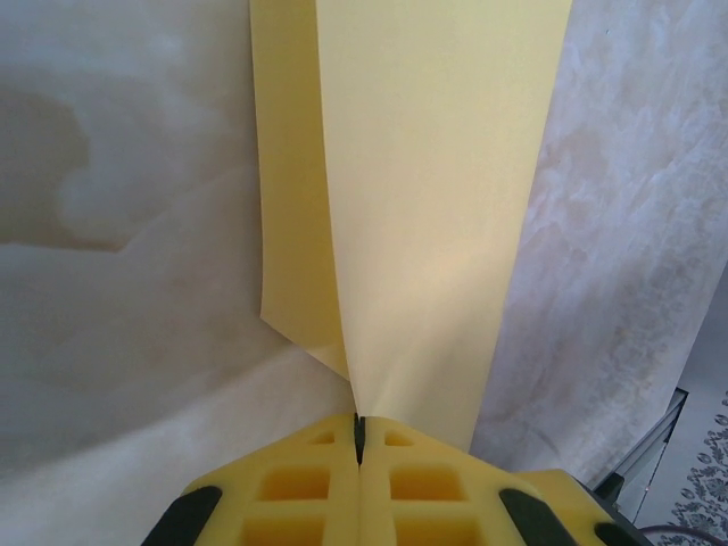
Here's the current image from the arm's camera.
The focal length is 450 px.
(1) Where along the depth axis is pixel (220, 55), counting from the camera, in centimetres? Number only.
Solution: 7.9
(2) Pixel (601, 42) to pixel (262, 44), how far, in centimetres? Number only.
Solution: 13.9
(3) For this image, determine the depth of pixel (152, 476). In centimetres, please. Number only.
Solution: 9.9
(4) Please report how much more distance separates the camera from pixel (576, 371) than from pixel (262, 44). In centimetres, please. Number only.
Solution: 17.9
